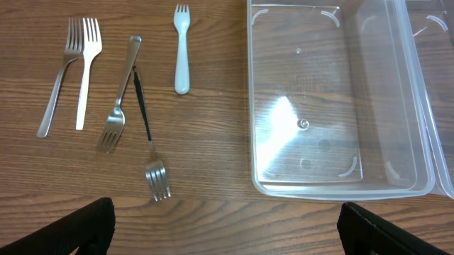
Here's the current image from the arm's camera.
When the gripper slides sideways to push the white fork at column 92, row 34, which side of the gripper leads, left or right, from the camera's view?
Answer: left
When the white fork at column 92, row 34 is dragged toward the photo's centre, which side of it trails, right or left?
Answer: left
